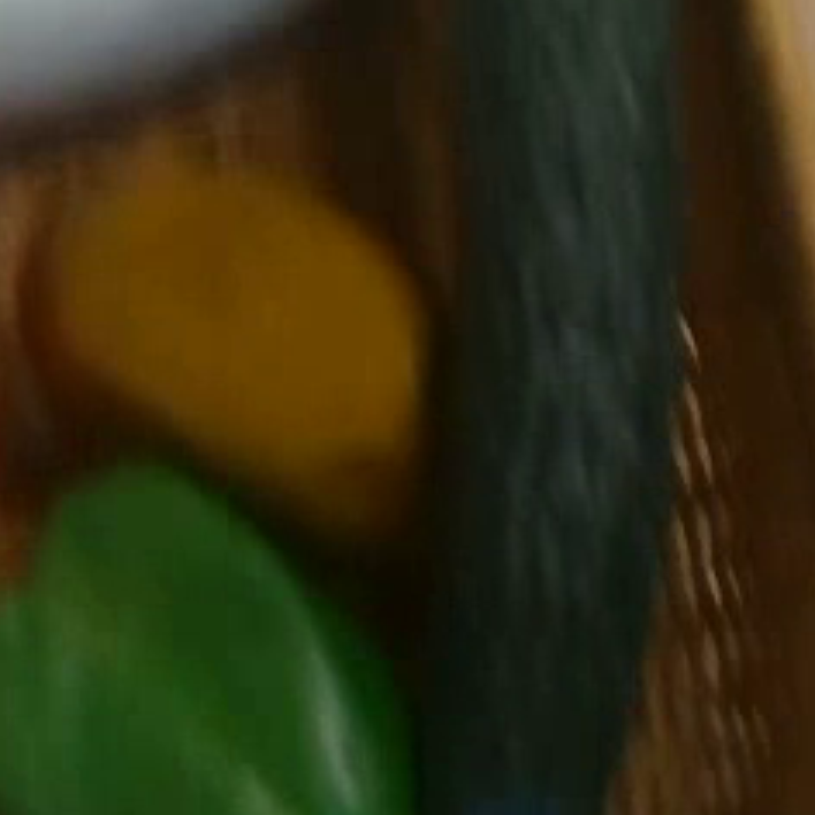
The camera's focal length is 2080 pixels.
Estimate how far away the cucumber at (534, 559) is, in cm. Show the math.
Actual size: about 3.2 cm
Endpoints: (440, 557), (661, 562)
Size in the image = sqrt((661 - 440)^2 + (562 - 557)^2) = 221 px
Distance from the camera = focal length * actual size / size in the image = 2080 * 3.2 / 221 = 30.1 cm
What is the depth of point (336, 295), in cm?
33.3
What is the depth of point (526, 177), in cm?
30.3
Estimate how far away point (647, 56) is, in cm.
30.6
